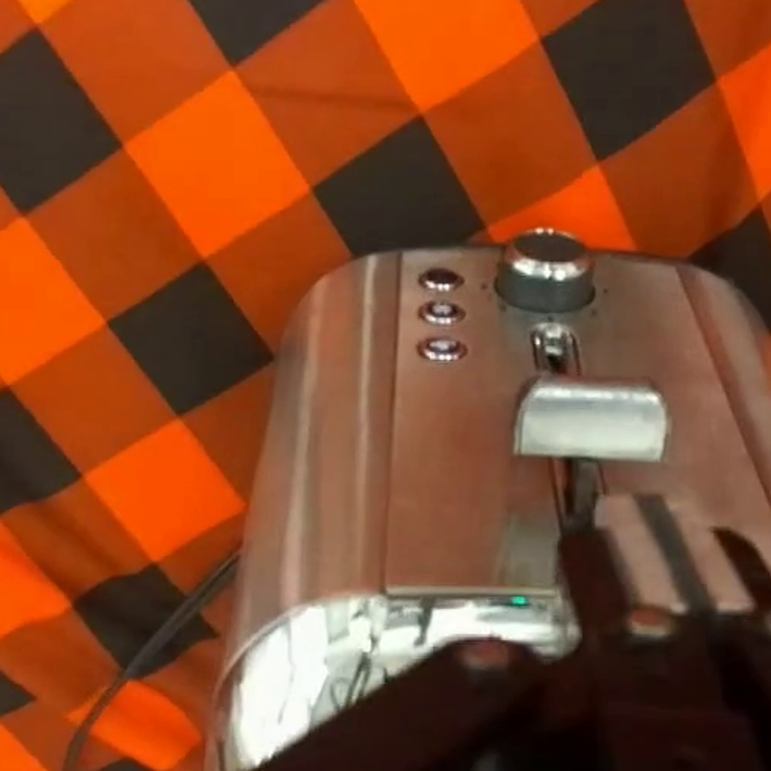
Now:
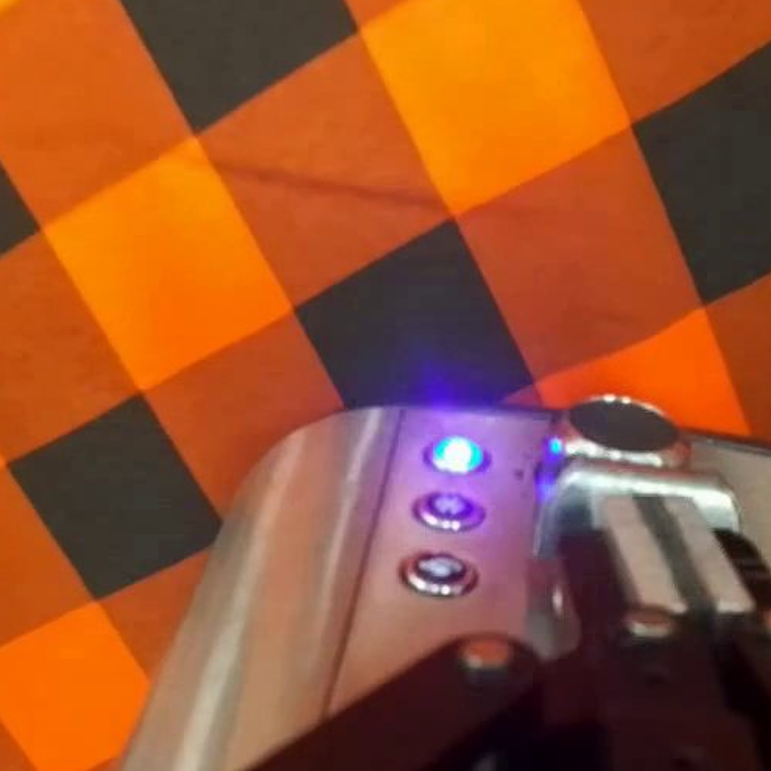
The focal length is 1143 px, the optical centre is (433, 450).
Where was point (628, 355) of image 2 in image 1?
[550, 201]
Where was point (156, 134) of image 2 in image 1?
[204, 70]
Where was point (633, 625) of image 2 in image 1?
on the gripper
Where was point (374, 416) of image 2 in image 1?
[376, 260]
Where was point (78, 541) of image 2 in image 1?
[163, 374]
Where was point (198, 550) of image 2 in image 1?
[255, 372]
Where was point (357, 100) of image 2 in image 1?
[347, 36]
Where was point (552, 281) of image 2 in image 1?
[492, 153]
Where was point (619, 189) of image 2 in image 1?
[534, 85]
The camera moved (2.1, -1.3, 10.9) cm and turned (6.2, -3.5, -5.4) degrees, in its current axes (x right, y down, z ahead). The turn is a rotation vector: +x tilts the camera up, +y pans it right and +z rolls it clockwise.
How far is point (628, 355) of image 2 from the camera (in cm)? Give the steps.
Same point in image 1: (550, 201)
Lens distortion: small
Without the rotation = (550, 201) rotated by (-6.2, 3.5, 5.4) degrees = (635, 342)
Shift in y = 342 - 355 = -13 px
Pixels from centre = 342 - 450 = -108 px
Depth = (focal length * move down - pixels from centre * move ahead) / shift = (1143 * (-1.3) - (-108) * 10.9) / (-13) = (-1485.9 - (-1177.2)) / (-13) = -308.7 / (-13) = 23.7 cm
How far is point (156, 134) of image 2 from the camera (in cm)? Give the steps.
Same point in image 1: (204, 70)
Lens distortion: small
Without the rotation = (204, 70) rotated by (-6.2, 3.5, 5.4) degrees = (311, 190)
Shift in x = 311 - 156 = 155 px
Pixels from centre = 311 - 433 = -122 px
Depth = (focal length * move right - pixels from centre * move ahead) / shift = (1143 * 2.1 - (-122) * 10.9) / 155 = (2400.3 - (-1329.8)) / 155 = 3730.1 / 155 = 24.1 cm
